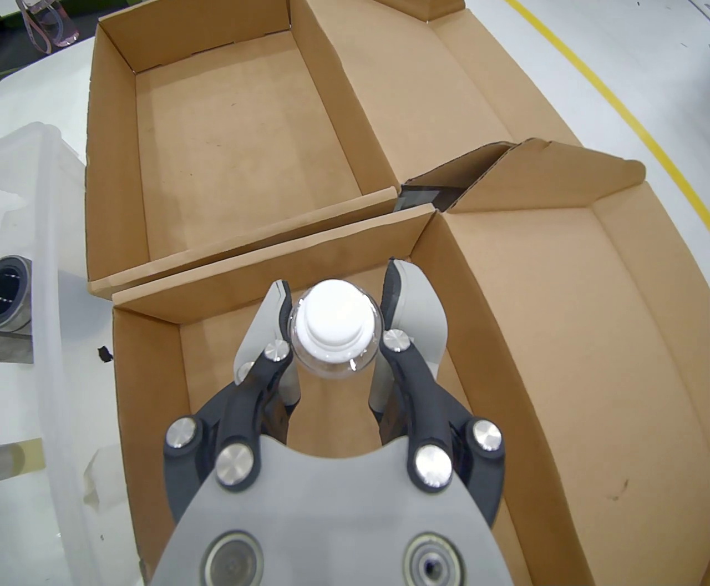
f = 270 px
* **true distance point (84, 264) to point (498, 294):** 0.270 metres.
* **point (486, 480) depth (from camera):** 0.060 metres.
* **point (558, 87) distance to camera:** 1.116 metres.
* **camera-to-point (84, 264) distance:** 0.171 metres.
